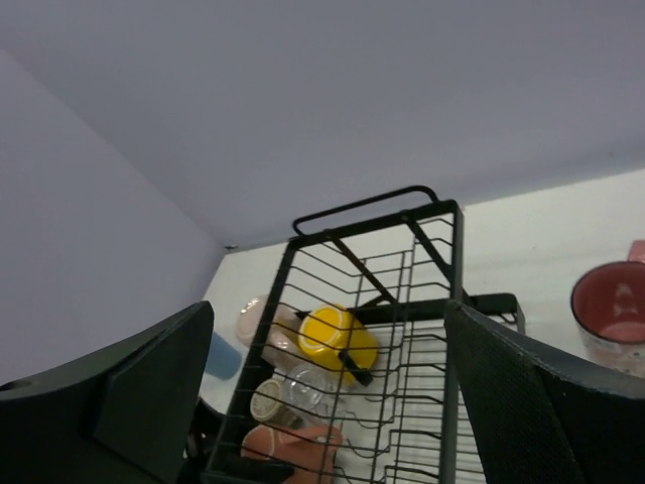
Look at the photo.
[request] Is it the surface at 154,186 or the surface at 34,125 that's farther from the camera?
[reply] It would be the surface at 154,186.
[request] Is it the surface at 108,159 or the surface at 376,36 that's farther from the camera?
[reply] It would be the surface at 108,159.
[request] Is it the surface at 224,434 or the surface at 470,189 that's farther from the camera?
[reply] It would be the surface at 470,189.
